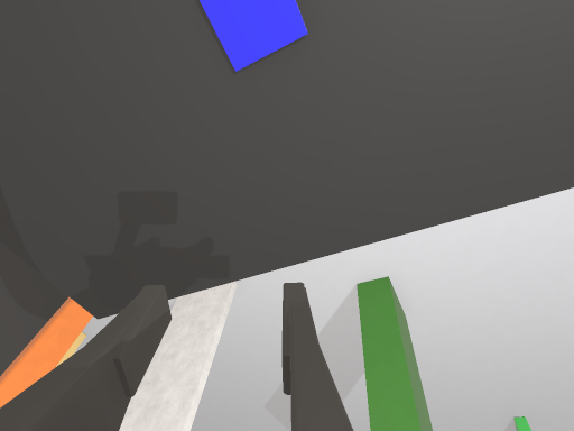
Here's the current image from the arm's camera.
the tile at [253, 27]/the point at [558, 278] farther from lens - the point at [558, 278]
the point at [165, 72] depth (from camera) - 200 millimetres
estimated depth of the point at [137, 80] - 205 millimetres
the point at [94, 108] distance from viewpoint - 221 millimetres
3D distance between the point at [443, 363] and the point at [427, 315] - 501 millimetres
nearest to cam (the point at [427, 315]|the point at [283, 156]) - the point at [283, 156]
